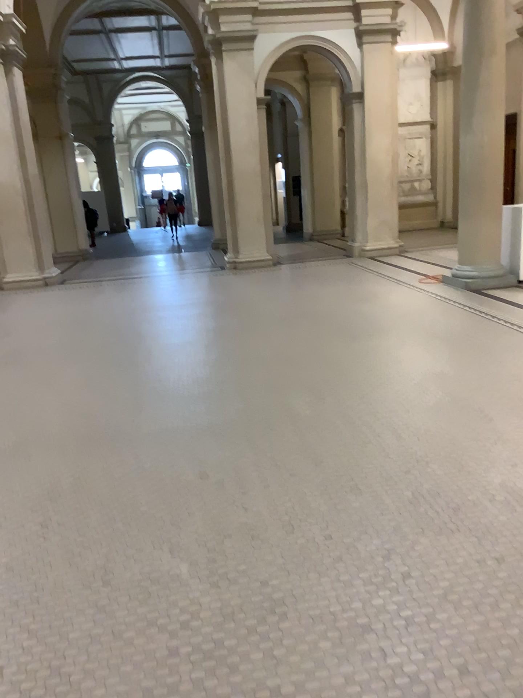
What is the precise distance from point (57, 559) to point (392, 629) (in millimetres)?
1434

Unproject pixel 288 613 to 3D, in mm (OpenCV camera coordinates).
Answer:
(103, 982, 2092)

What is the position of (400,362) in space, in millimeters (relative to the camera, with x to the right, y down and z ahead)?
(1162, 177, 4805)

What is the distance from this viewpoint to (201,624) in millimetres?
2072

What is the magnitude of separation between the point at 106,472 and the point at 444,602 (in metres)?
1.94

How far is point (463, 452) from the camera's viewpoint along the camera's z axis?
3.20m

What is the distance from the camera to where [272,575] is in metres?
2.31

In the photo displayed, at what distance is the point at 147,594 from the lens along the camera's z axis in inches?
88.4

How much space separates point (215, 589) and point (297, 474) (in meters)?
0.95

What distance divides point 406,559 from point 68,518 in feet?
5.24

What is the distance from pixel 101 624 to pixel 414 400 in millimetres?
2582

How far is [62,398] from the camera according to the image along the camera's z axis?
452cm

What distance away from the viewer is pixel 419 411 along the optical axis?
381 centimetres

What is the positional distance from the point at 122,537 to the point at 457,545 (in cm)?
146

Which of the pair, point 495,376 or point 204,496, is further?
point 495,376

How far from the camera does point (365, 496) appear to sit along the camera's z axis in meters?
2.83

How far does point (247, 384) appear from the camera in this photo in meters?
4.51

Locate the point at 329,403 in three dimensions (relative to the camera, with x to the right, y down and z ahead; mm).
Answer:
(484, 434, 4043)

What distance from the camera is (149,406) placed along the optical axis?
4.22m
